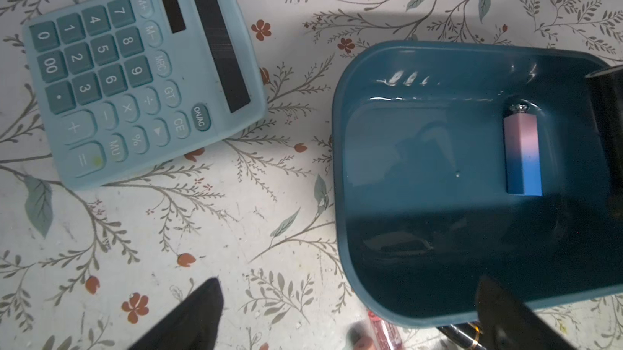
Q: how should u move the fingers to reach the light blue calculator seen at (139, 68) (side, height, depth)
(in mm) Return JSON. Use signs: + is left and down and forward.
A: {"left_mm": 142, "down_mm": -52, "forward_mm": 117}
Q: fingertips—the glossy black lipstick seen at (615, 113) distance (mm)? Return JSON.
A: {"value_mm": 168}
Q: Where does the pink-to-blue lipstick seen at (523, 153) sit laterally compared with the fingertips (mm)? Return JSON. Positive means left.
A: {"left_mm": -153}
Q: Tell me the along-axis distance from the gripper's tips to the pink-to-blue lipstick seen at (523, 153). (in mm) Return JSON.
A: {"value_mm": 134}
